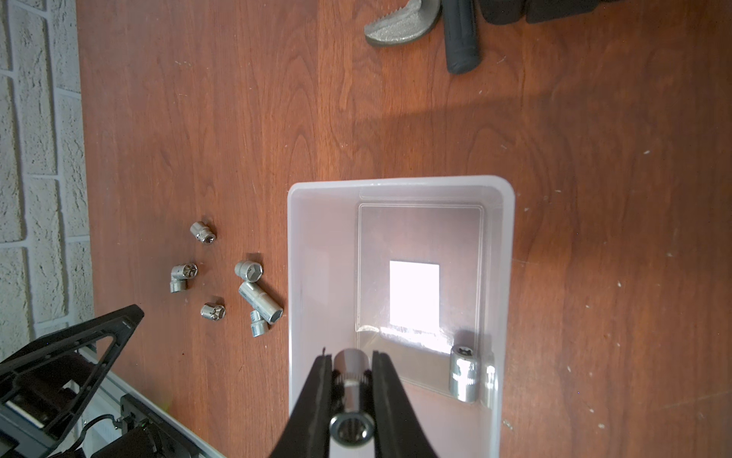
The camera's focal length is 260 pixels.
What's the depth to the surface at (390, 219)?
18.9 centimeters.
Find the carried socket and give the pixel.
(351, 396)
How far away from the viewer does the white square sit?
18.4 centimeters.
